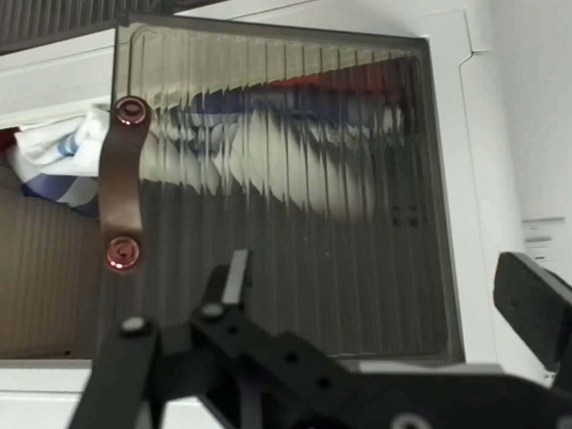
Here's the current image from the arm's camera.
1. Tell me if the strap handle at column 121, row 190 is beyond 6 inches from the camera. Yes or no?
Yes
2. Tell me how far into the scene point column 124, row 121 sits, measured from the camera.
9.7 inches
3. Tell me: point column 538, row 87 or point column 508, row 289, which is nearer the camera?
Point column 508, row 289
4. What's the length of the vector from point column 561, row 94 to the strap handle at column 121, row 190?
22.0 inches
